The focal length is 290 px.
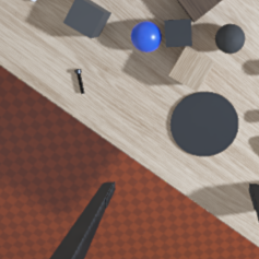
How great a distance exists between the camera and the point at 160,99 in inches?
16.39

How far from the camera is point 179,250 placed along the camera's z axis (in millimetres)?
1321

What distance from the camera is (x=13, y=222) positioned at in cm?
139.2

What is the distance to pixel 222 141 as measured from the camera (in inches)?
16.49

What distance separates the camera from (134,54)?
398mm

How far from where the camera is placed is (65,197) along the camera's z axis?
130.9 centimetres

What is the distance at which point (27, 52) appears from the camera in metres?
0.425
